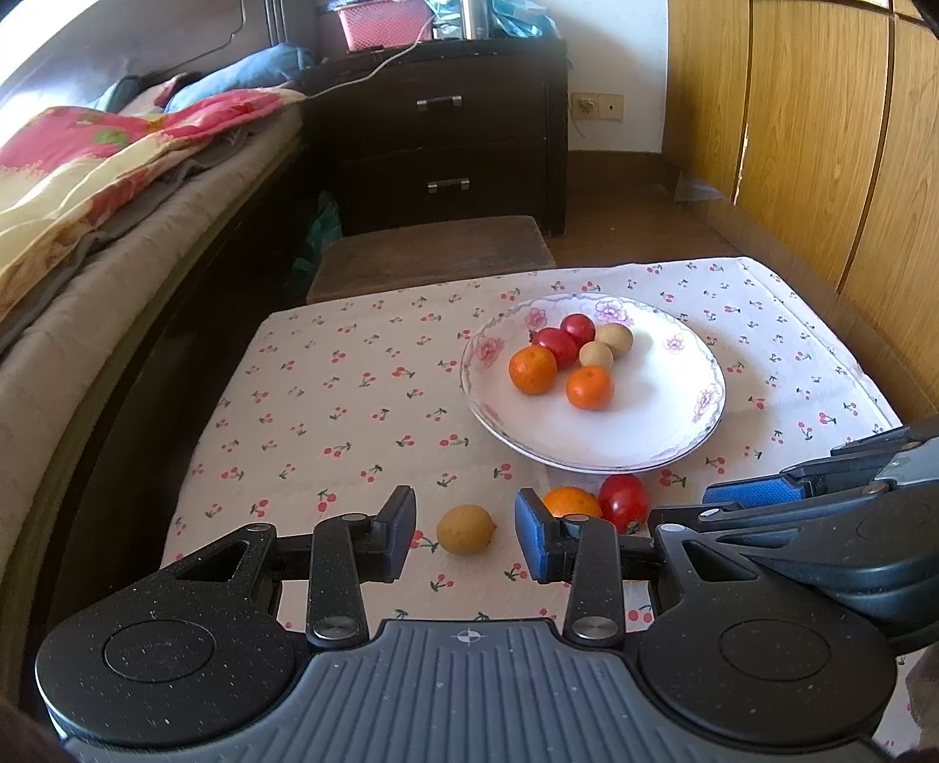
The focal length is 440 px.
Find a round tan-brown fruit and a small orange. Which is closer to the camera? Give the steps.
Round tan-brown fruit: pixel (464, 531), depth ≈ 22.6 cm
Small orange: pixel (533, 367), depth ≈ 29.9 cm
Depths: 22.6 < 29.9
Closer: round tan-brown fruit
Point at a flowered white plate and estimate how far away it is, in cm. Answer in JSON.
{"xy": [666, 406], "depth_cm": 29.2}
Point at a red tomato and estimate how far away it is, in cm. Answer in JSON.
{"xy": [624, 496], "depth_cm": 22.6}
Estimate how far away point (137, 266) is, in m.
0.29
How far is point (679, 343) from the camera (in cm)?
31.4
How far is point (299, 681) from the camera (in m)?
0.05
